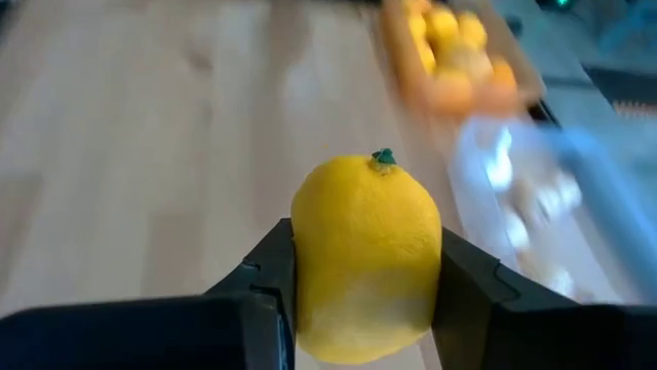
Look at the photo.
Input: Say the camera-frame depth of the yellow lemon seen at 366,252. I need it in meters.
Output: 0.076
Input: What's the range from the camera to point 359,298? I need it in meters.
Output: 0.078
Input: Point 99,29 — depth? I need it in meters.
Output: 0.413
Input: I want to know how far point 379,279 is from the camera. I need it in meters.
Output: 0.078
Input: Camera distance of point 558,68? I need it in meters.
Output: 2.576
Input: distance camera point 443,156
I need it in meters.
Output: 0.429
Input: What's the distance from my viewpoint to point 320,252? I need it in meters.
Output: 0.079
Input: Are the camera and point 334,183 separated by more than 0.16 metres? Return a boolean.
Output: False
